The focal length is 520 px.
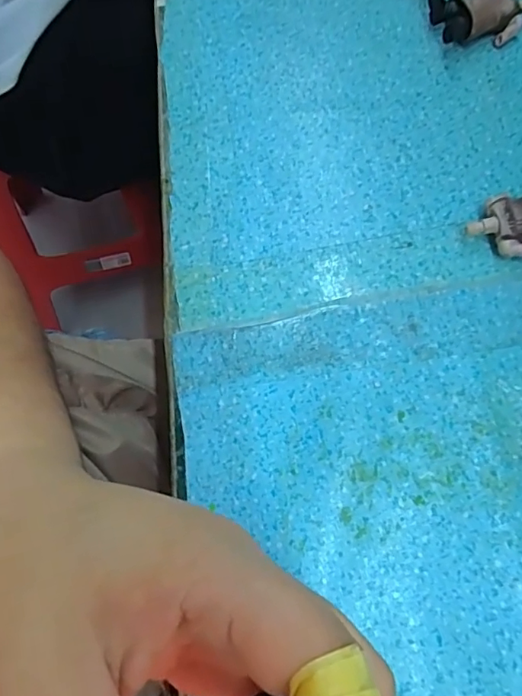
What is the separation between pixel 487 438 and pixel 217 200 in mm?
176

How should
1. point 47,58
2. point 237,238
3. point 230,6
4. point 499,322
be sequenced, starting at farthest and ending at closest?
1. point 47,58
2. point 230,6
3. point 237,238
4. point 499,322

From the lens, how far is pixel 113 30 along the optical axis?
1.649ft

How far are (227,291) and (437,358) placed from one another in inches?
4.07

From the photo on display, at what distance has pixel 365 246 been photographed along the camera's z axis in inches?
10.34

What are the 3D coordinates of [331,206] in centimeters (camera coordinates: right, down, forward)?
(3.7, -7.3, 27.2)

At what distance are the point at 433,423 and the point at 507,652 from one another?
3.51 inches

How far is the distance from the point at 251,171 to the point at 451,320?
0.428 ft

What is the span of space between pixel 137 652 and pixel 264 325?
0.15m

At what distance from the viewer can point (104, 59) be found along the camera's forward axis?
1.619 feet

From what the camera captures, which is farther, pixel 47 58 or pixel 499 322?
pixel 47 58

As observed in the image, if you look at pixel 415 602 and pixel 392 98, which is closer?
pixel 415 602

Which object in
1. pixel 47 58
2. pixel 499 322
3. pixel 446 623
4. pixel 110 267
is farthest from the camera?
pixel 110 267

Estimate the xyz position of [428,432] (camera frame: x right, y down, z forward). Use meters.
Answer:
(0.073, 0.037, 0.226)

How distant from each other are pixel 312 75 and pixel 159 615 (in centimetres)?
29.3

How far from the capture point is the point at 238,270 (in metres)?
0.26

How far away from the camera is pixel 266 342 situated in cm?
24.4

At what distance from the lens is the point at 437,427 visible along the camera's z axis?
8.91 inches

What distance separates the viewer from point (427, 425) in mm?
227

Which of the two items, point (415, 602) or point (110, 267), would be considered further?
point (110, 267)

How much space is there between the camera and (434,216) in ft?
0.88

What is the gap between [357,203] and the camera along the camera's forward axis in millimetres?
272

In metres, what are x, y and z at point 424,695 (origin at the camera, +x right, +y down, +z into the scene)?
(0.059, 0.127, 0.188)
